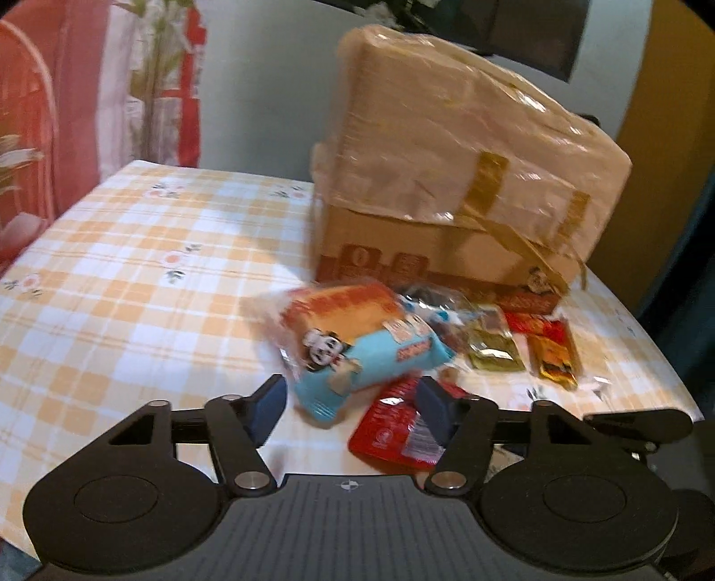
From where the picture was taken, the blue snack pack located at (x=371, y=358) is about 20.0 cm away.
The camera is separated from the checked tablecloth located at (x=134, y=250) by 28.8 cm.
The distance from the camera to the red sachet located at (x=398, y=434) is 18.9 cm.
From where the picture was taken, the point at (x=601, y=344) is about 34.1 cm away.
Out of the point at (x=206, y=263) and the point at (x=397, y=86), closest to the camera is the point at (x=397, y=86).
